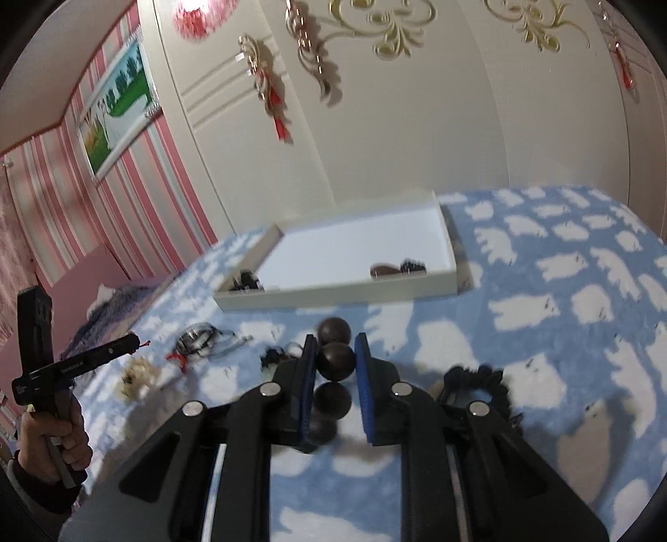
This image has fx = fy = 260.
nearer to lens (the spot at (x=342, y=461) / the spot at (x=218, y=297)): The spot at (x=342, y=461).
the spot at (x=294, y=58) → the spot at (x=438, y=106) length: 0.313 m.
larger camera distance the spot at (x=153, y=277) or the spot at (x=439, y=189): The spot at (x=153, y=277).
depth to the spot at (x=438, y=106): 0.393 m.
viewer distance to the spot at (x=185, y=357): 0.286 m.
